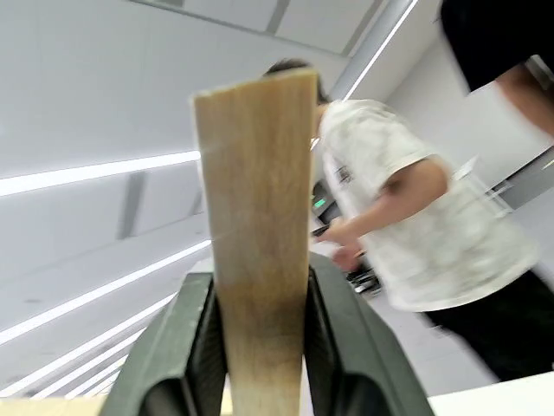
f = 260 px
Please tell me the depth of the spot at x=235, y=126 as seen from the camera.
approx. 5.8 cm
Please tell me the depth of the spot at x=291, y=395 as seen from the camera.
approx. 8.4 cm
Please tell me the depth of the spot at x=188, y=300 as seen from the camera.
approx. 6.8 cm
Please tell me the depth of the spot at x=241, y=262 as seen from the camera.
approx. 6.6 cm
